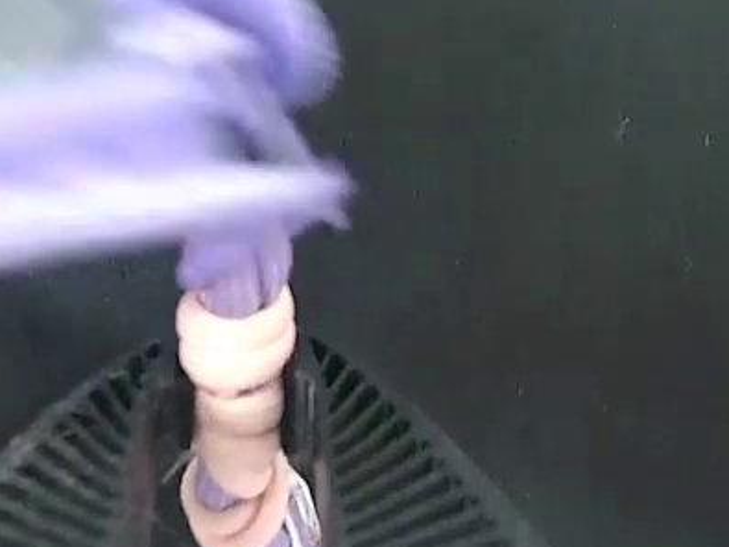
> Does the camera see pixel <251, 453> from a shorter distance than pixel <504, 276>?
yes
> what is distance between pixel <143, 481> and pixel <39, 538>
0.7 inches
> Measure the straight-line distance from pixel <617, 211> to pixel <251, 453>.
6.8 inches
> Determine the additional camera distance of pixel <632, 326> over pixel <143, 481>.
6.2 inches
> Which one is closer to the lens, pixel <39, 538> or pixel <617, 211>, in this image?
pixel <39, 538>
> Length of the straight line joining pixel <504, 276> and pixel <632, 326>?
1.6 inches
